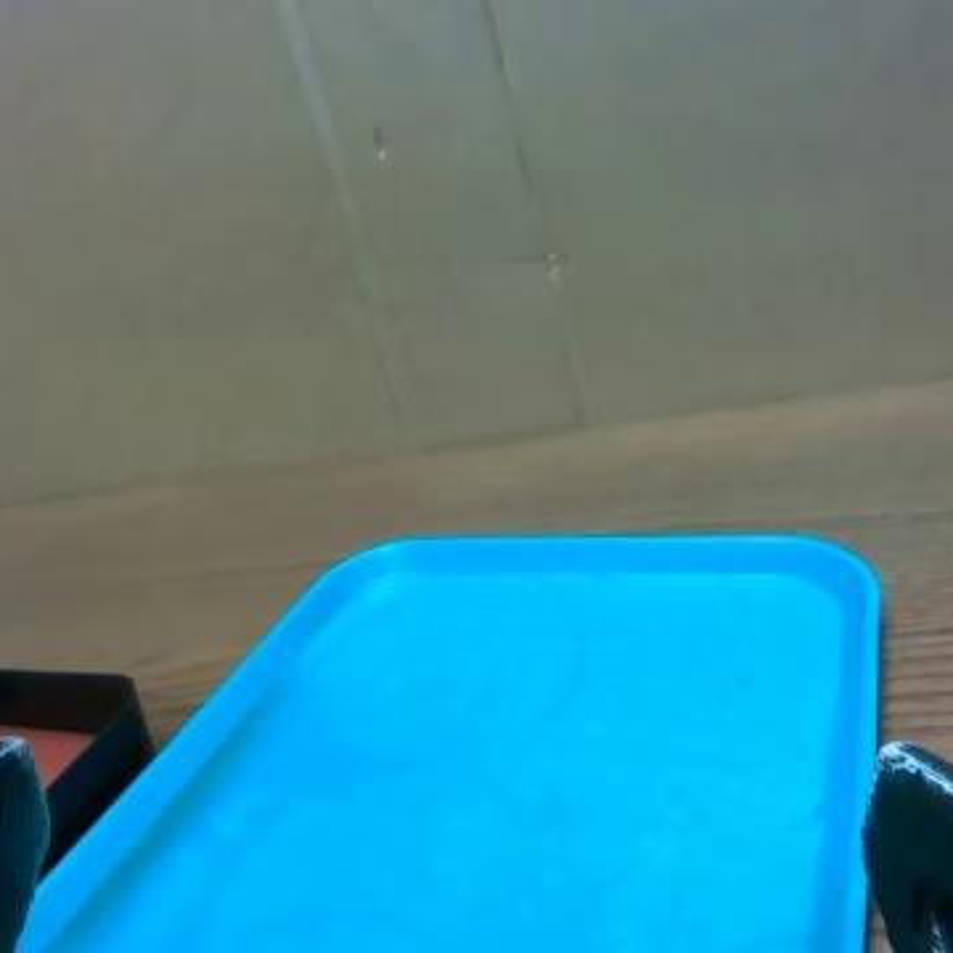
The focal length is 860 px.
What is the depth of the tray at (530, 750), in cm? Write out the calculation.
Physical size ≈ 30.3 cm
Edge pixels: (170, 745), (874, 745)
Size in pixels = 874 - 170 = 704 px
Depth = focal length · physical size / size in pixels = 860 · 30.3 / 704 = 37.0 cm
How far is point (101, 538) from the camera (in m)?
0.718
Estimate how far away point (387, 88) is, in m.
0.573
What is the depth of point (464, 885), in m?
0.306
